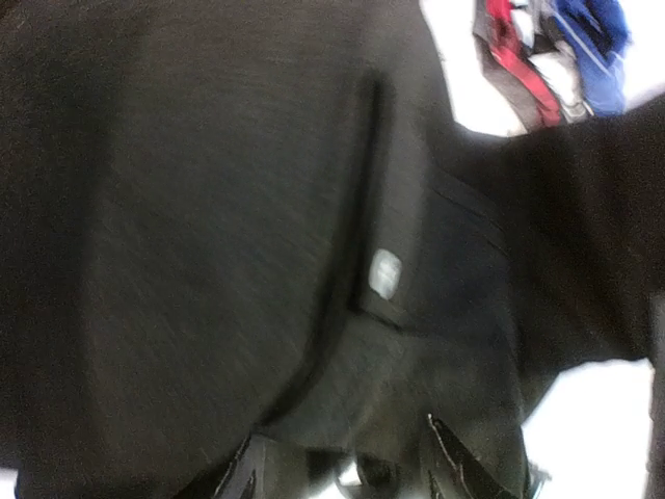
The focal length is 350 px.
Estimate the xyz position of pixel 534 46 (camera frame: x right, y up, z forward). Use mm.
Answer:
(178, 192, 246)

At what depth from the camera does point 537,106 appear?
349 millimetres

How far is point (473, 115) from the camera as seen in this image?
292 millimetres

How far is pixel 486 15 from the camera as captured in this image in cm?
26.7

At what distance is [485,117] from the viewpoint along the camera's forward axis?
12.41 inches

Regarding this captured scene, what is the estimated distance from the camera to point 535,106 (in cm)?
35.3

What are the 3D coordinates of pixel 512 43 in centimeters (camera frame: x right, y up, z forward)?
(16.1, 19.7, 25.6)

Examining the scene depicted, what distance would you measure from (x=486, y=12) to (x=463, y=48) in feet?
0.197

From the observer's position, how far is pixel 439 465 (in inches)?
2.88

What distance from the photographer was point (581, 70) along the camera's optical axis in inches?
9.17

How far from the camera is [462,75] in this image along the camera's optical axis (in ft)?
0.875

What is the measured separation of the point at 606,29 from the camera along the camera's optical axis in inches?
7.56

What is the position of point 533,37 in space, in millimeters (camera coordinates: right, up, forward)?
(179, 200, 245)
